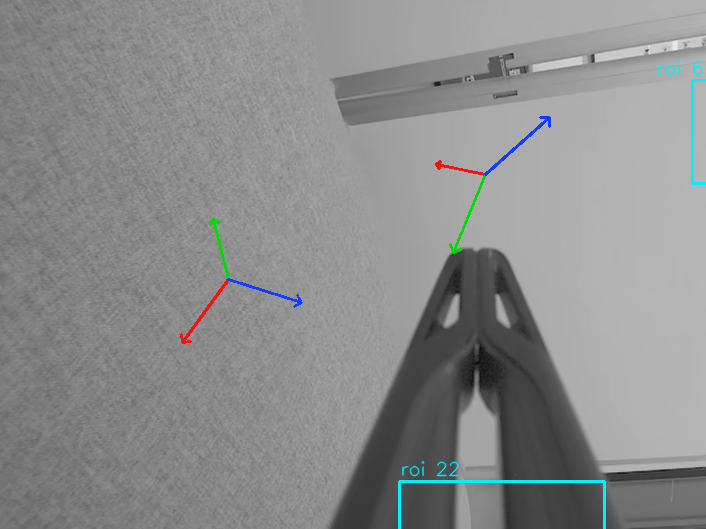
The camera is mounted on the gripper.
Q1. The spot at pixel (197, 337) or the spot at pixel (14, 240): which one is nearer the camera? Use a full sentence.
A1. When the spot at pixel (197, 337) and the spot at pixel (14, 240) are compared by distance to the camera, the closer is the spot at pixel (14, 240).

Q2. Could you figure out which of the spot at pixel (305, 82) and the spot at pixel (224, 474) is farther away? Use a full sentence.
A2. Between the spot at pixel (224, 474) and the spot at pixel (305, 82), the one that lies farther from the camera is the spot at pixel (305, 82).

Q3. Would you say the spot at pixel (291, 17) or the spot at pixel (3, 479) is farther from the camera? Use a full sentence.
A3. Of the spot at pixel (291, 17) and the spot at pixel (3, 479), the one with the larger depth is the spot at pixel (291, 17).

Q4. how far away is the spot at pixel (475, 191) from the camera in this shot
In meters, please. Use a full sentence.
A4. The depth of the spot at pixel (475, 191) is 0.77 m.

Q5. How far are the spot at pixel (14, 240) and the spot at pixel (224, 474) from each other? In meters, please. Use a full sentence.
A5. The vector from the spot at pixel (14, 240) to the spot at pixel (224, 474) has a length of 0.13 m.

